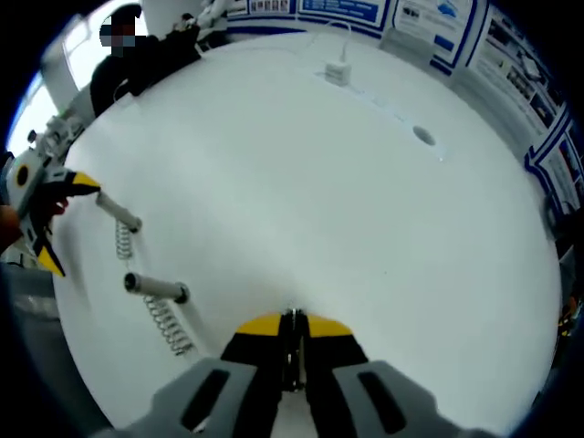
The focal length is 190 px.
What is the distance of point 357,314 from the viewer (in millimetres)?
123

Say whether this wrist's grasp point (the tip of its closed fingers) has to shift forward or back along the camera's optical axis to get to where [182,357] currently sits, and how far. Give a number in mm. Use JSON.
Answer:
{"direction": "back", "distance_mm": 24}

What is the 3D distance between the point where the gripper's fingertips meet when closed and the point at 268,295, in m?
0.03

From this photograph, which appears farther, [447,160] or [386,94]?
[386,94]

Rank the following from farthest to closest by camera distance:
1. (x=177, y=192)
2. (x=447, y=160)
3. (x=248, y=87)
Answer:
(x=248, y=87)
(x=447, y=160)
(x=177, y=192)

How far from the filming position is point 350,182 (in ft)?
0.55

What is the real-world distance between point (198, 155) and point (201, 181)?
0.124 ft

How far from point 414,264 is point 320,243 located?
0.277ft

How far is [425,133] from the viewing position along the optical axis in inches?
8.59

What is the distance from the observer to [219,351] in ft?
0.35

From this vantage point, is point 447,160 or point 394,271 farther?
point 447,160

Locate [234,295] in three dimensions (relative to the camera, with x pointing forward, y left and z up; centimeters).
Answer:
(12.5, 4.3, -4.9)

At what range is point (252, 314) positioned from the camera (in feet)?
0.39

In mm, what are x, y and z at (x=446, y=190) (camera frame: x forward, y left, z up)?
(175, -181, 43)

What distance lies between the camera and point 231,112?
0.683ft

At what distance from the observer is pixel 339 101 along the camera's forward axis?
228mm

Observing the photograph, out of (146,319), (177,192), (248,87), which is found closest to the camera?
(146,319)

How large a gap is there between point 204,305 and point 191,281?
21 mm

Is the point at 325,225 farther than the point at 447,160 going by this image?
No

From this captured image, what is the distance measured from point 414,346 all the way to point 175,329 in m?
0.19

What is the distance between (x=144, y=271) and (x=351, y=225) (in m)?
0.18

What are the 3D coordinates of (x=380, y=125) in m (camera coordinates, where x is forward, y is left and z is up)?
(0.211, -0.114, 0.133)

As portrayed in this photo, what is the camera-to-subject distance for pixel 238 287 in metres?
0.13

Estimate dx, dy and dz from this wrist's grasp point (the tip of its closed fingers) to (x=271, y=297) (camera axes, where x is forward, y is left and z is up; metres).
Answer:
(0.000, 0.020, 0.013)

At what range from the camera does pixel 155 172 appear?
0.17 m

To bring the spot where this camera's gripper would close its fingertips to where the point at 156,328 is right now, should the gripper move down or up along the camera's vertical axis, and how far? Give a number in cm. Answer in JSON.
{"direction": "down", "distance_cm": 1.9}

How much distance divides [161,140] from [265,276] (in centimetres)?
22.0
